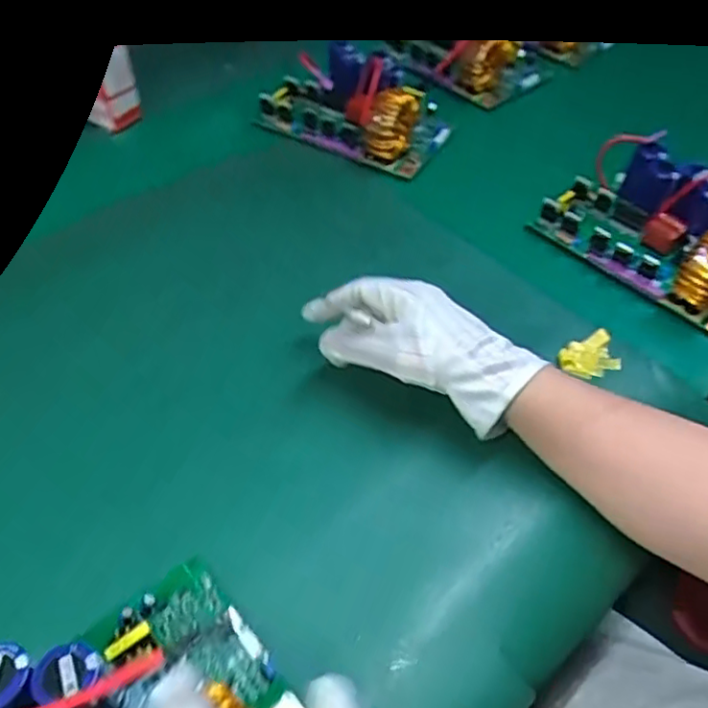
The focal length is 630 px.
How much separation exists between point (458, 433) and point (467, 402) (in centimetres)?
3.5

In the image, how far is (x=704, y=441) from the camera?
0.392m

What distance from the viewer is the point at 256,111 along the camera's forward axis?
0.664 m

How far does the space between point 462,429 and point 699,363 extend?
0.217 meters

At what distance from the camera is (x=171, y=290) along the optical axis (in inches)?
20.30

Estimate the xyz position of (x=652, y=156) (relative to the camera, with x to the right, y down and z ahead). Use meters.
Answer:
(0.285, -0.188, 0.601)

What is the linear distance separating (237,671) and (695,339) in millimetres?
424

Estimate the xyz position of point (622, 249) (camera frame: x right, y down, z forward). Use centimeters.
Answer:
(23.2, -9.0, 54.4)

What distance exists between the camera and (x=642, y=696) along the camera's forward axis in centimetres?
47.9

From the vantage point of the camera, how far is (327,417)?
471 mm

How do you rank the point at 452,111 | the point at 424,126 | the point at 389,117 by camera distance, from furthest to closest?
the point at 452,111 > the point at 424,126 > the point at 389,117

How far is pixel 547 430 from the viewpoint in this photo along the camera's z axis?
15.85 inches

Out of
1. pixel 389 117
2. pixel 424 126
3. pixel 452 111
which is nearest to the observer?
pixel 389 117

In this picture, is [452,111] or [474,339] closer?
[474,339]

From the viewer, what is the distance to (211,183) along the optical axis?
1.830ft

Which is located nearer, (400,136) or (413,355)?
(413,355)

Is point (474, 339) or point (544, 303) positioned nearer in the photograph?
point (474, 339)

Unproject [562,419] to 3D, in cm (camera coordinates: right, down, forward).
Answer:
(13.1, 4.1, 39.5)

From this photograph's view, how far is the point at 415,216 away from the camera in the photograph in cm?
60.9

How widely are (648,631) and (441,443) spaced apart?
275 mm

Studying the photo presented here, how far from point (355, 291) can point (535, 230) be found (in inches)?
9.49

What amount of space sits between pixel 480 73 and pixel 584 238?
0.844ft

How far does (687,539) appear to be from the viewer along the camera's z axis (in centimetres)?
38.6
